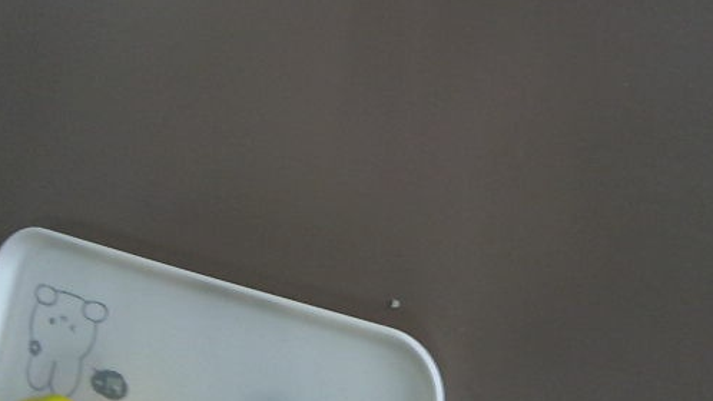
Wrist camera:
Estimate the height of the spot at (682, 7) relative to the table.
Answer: around 0 cm
